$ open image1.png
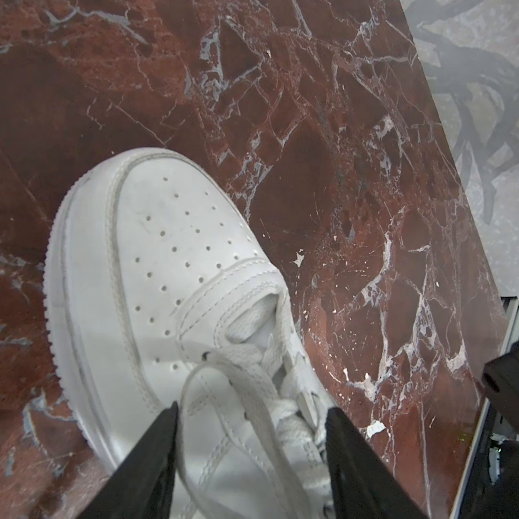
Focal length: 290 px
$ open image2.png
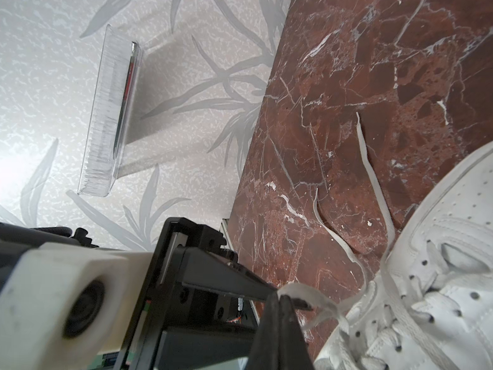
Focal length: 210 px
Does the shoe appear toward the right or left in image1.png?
Left.
